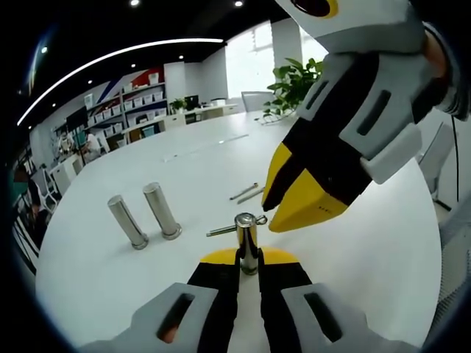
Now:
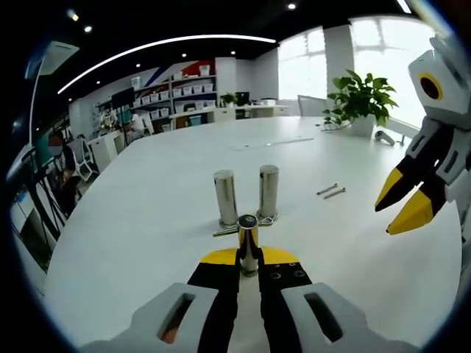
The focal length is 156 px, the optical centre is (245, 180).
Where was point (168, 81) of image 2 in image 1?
[119, 94]
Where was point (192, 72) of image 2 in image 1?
[142, 82]
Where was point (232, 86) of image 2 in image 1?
[181, 91]
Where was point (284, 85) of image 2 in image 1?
[233, 83]
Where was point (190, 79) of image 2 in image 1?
[141, 89]
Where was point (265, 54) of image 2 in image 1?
[213, 55]
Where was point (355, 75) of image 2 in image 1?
[295, 62]
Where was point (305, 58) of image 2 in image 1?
[253, 54]
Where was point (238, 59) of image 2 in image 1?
[186, 63]
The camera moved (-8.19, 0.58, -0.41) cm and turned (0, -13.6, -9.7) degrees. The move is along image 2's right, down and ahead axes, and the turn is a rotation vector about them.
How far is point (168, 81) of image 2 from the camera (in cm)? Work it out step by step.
In image 1: (119, 94)
Lens distortion: too large to triangulate
Estimated depth ≈ 372.9 cm
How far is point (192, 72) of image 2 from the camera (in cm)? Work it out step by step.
In image 1: (142, 82)
Lens distortion: too large to triangulate
Estimated depth ≈ 407.7 cm
